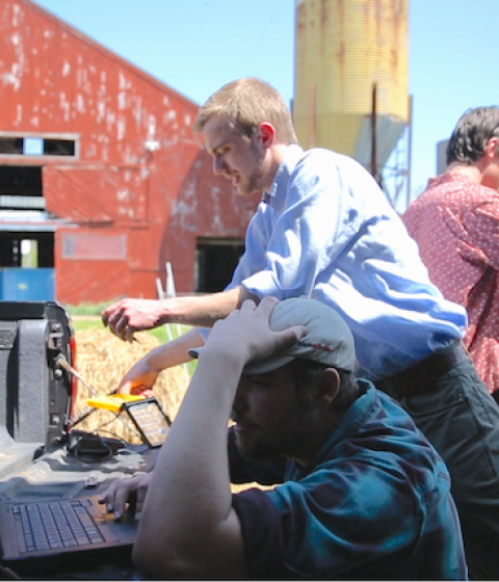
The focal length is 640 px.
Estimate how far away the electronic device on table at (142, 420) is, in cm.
260.2
